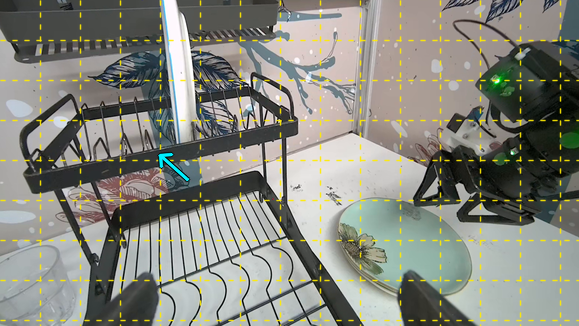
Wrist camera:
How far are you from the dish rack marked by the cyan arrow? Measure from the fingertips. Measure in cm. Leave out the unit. 18.8
